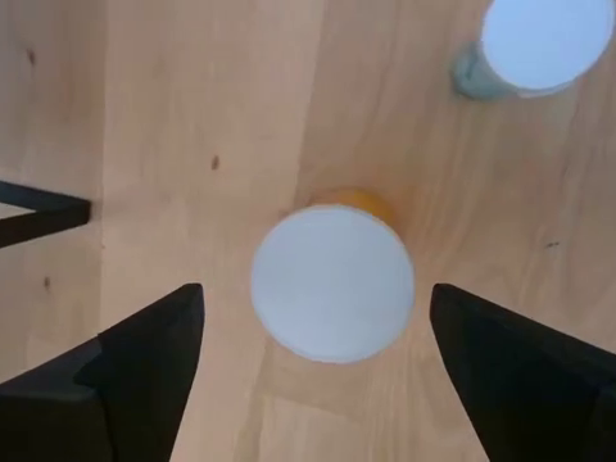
Estimate the distance from the camera to the point at (257,28). Measure in cm. Tell me briefly.
That's 16.2 cm.
Estimate the distance from the camera to the point at (10,139). Measure in cm. Tell me briefly.
That's 19.1 cm.
Estimate the distance from the camera to the point at (571,442). Measure in cm. Tell me briefly.
That's 6.4 cm.
Estimate the distance from the camera to the point at (212,338). Measure in cm. Tell me briefly.
That's 19.6 cm.
Estimate the distance from the camera to the point at (397,118). Measure in cm. Tell me briefly.
That's 16.1 cm.
Estimate the distance from the camera to the point at (113,148). Measure in cm. Tell me briefly.
That's 18.3 cm.
